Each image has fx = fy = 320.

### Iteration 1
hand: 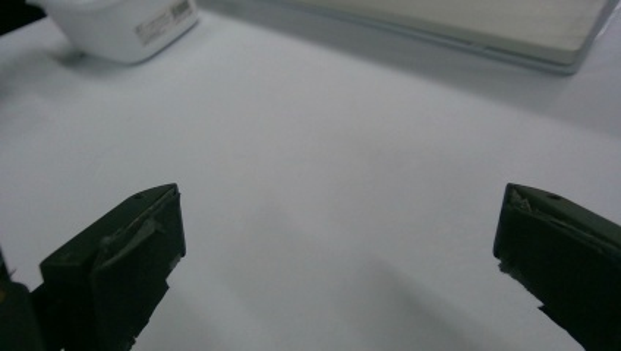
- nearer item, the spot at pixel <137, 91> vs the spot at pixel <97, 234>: The spot at pixel <97, 234>

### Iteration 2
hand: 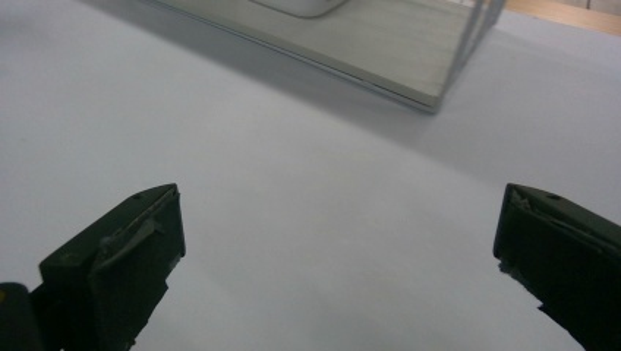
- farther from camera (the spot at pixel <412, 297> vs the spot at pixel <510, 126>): The spot at pixel <510, 126>
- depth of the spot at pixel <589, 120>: 23.6 cm
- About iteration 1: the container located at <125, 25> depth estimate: 27.2 cm
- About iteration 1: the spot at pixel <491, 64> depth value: 21.6 cm
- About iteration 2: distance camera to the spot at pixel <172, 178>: 21.1 cm
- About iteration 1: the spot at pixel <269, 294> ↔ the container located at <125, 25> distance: 26.3 cm
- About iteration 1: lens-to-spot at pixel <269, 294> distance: 14.5 cm
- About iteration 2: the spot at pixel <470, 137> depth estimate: 22.9 cm
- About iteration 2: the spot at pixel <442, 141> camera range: 22.7 cm
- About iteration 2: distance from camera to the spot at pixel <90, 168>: 21.6 cm
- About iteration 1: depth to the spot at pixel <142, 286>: 6.9 cm
